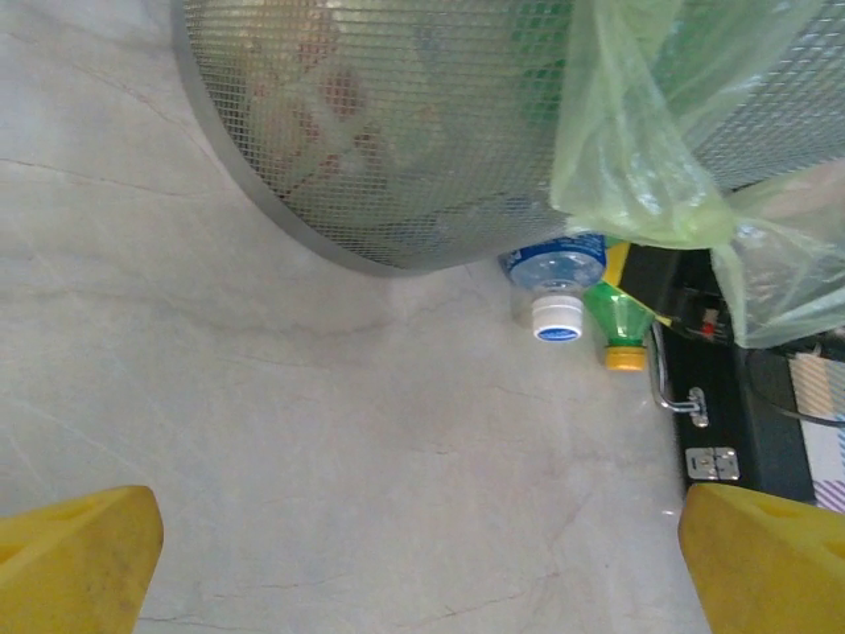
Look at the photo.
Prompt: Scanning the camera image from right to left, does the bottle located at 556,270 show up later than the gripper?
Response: No

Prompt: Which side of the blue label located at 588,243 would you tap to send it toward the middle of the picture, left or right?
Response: Right

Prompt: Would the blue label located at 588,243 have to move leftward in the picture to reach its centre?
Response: Yes

